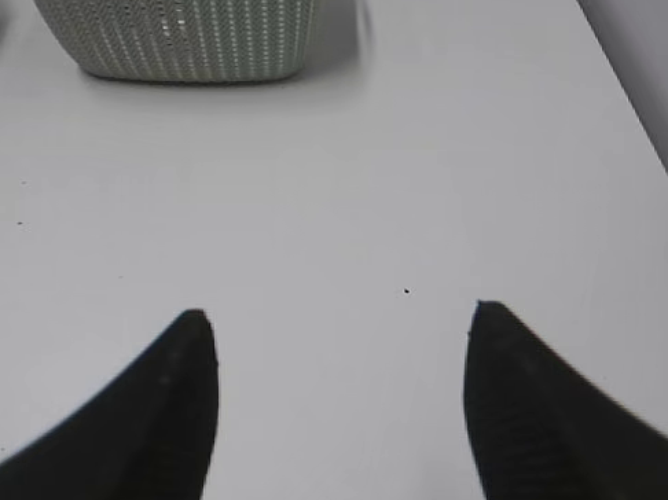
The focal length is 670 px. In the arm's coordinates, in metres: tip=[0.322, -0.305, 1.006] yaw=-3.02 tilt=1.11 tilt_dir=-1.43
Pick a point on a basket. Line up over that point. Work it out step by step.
Basket: at (177, 3)
Going straight down, the gripper lands: below the picture
Offset right in the picture ≈ -0.105 m
Offset up in the picture ≈ 0.322 m
Picture right, in the arm's axes = (cos(yaw), sin(yaw)) = (cos(-3.02), sin(-3.02)) = (-0.993, -0.121)
Picture up, in the arm's axes = (-sin(yaw), cos(yaw)) = (0.121, -0.993)
Move = offset right × picture right + offset up × picture up = -0.105 × (-0.993, -0.121) + 0.322 × (0.121, -0.993) = (0.143, -0.307) m
New position = tip + move = (0.322, -0.305) + (0.143, -0.307) = (0.465, -0.612) m
Distance to move = √(0.143² + (-0.307)²) = 0.339 m
Lined up before the move (within 0.02 m)? 0.339 ≥ 0.02, so no
